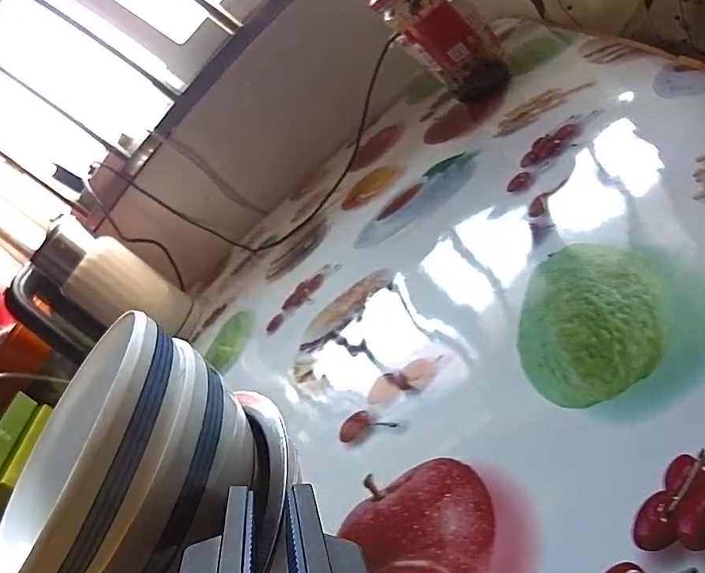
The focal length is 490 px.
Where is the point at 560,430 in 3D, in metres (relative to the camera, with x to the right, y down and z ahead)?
(0.079, 0.049, 0.165)

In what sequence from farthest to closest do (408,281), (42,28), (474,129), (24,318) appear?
(42,28) → (24,318) → (474,129) → (408,281)

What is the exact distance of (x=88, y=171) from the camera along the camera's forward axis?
0.732 metres

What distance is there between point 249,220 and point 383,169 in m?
0.327

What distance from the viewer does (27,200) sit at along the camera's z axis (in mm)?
834

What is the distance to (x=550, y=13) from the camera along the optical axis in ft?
1.563

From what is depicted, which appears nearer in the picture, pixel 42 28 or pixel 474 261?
pixel 474 261

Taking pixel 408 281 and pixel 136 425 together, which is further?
pixel 408 281

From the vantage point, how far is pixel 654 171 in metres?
0.210

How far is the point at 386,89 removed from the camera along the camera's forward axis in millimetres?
643

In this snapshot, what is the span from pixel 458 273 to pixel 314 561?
0.716 feet

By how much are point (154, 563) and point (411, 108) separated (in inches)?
22.64

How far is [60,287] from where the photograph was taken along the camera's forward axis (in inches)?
21.13

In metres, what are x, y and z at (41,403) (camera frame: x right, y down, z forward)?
(-0.515, 0.182, 0.675)

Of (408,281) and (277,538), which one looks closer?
(277,538)

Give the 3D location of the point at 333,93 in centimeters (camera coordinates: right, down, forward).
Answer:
(-1.6, -27.2, 65.1)

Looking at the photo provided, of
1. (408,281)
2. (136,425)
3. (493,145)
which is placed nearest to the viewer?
(136,425)

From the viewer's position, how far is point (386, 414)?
24.1 centimetres

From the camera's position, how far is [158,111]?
68.5cm

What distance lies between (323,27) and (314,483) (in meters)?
0.581

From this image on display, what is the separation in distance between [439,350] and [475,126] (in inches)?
9.56

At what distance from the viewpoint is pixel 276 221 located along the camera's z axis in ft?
2.227

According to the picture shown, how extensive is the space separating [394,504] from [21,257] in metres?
0.879
